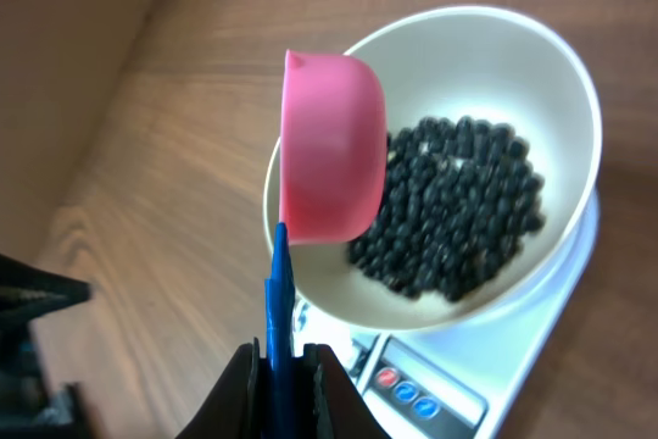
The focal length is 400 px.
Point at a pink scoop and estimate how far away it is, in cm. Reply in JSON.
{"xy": [333, 114], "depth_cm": 12.4}
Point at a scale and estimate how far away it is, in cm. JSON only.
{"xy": [439, 379], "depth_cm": 22.6}
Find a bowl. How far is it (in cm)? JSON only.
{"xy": [466, 60], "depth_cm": 21.2}
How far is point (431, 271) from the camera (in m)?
0.218
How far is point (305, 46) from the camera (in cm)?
42.9
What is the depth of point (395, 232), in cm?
23.5
